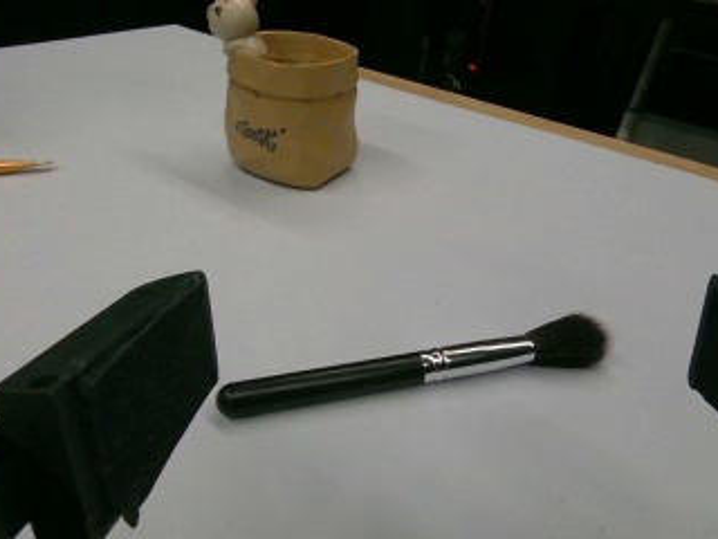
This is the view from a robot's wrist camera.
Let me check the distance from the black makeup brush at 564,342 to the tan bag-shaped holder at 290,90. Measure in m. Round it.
0.20 meters
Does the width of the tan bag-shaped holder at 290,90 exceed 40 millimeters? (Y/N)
Y
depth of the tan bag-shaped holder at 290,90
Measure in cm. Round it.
27 centimeters
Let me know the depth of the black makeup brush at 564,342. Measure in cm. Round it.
19 centimeters
